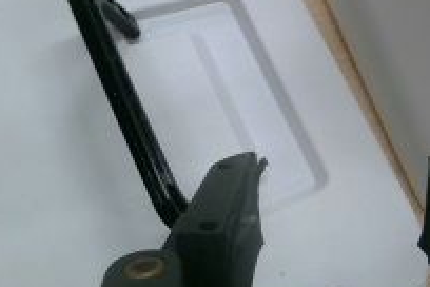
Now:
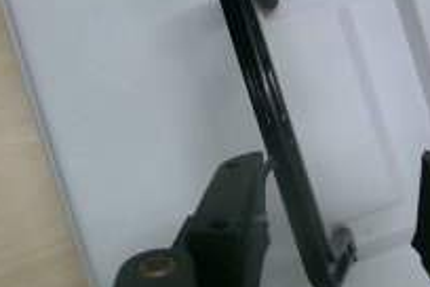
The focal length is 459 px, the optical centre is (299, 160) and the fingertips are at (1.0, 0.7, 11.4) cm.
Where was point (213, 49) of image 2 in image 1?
[82, 71]
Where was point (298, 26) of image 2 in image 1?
[156, 48]
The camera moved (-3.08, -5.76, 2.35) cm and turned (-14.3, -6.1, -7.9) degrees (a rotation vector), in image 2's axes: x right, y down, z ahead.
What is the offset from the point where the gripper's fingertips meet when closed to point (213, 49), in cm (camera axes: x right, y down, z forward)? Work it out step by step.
Same point in image 1: (82, 71)
Lens distortion: small
Corrected for the turn = (82, 71) rotated by (14.3, 6.1, 7.9) degrees = (145, -78)
Disparity in y = -78 − 49 = -127 px
Pixels from centre = -78 − 160 = -238 px
Depth = (focal length × move down − pixels from centre × move ahead) / disparity = (459 × (-5.76) − (-238) × 2.35) / (-127) = (-2643.84 − (-559.3)) / (-127) = -2084.54 / (-127) = 16.4 cm
Right of the camera = (x − centre x) × depth / focal length = (213 − 299) × 16.4 / 459 = -3.1 cm
Down from the camera = (y − centre y) × depth / focal length = (49 − 160) × 16.4 / 459 = -4.0 cm
Offset = (right, down, depth) − fingertips = (-3.1, -4.0, 16.4) − (1.0, 0.7, 11.4) = (-4.1, -4.7, 5.0) cm
Would the fingertips close on that exact spot? no
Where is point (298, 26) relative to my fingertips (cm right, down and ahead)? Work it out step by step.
Same point in image 1: (156, 48)
Lens distortion: small
Corrected for the turn = (156, 48) rotated by (14.3, 6.1, 7.9) degrees = (222, -96)
Disparity in y = -96 − 26 = -122 px
Pixels from centre = -96 − 160 = -256 px
Depth = (focal length × move down − pixels from centre × move ahead) / disparity = (459 × (-5.76) − (-256) × 2.35) / (-122) = (-2643.84 − (-601.6)) / (-122) = -2042.24 / (-122) = 16.7 cm
Right of the camera = (x − centre x) × depth / focal length = (298 − 299) × 16.7 / 459 = 0.0 cm
Down from the camera = (y − centre y) × depth / focal length = (26 − 160) × 16.7 / 459 = -4.9 cm
Offset = (right, down, depth) − fingertips = (0.0, -4.9, 16.7) − (1.0, 0.7, 11.4) = (-1.0, -5.6, 5.3) cm
Would the fingertips close on that exact spot? no
